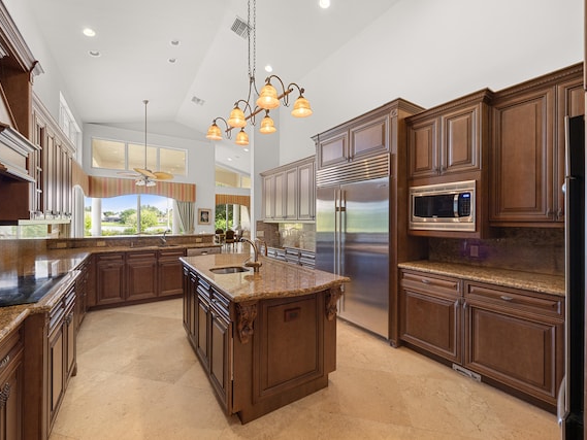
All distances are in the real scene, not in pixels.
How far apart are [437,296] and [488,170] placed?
123 centimetres

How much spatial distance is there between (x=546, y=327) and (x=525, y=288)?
0.28 meters

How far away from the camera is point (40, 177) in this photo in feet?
8.20

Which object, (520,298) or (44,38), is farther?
(44,38)

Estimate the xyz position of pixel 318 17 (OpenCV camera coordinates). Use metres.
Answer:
(0.33, -2.80, 3.81)

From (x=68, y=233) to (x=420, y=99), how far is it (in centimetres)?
631

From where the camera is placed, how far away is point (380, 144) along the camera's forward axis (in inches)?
124

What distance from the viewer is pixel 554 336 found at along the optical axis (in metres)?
2.00

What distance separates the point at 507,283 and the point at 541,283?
201 mm

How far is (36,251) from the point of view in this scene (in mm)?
3512

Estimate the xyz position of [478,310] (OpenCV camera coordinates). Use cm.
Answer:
(154, 76, 238)

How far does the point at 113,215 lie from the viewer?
26.9 ft

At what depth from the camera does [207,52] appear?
16.7ft

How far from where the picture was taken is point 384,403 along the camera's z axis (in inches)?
83.0

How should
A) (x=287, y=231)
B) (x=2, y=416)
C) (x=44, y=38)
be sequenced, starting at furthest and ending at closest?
(x=287, y=231) → (x=44, y=38) → (x=2, y=416)

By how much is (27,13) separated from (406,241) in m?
4.94

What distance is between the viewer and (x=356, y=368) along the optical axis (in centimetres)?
258

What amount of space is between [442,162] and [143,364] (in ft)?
11.4

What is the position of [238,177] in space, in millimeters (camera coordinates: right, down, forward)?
(-2379, -1813, 11723)

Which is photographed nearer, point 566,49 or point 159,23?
point 566,49

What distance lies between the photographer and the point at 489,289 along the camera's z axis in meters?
2.31

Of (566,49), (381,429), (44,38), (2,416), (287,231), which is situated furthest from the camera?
(287,231)

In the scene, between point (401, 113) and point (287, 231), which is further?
point (287, 231)
